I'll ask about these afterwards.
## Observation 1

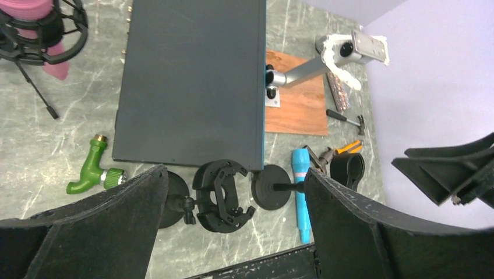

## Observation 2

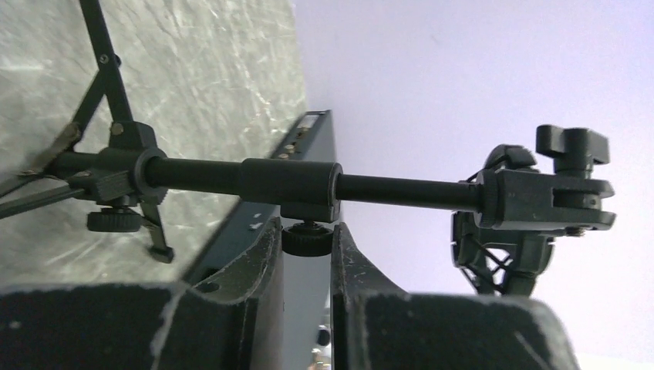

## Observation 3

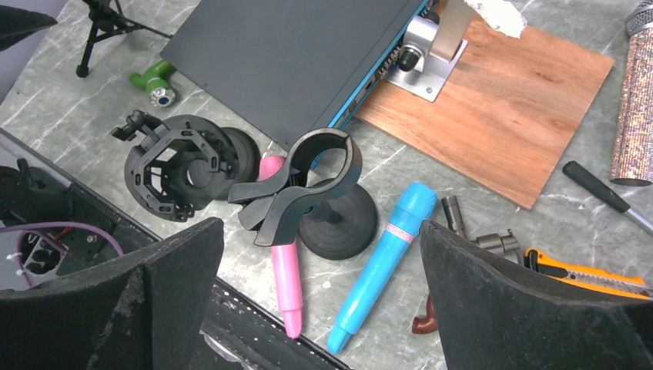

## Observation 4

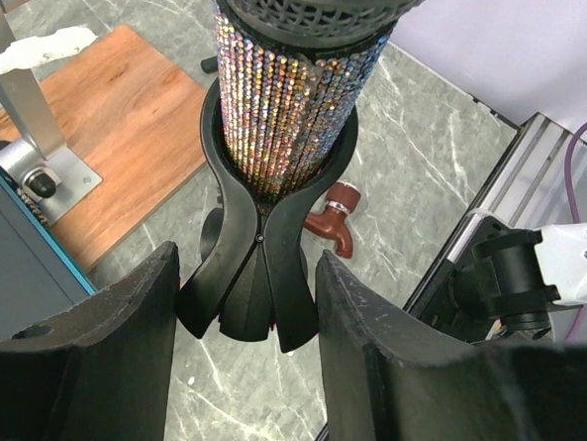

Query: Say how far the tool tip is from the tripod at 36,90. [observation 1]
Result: 43.5 cm
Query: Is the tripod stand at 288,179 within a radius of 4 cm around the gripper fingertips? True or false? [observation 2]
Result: True
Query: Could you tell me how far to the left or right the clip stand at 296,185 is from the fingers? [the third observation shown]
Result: 2.1 cm left
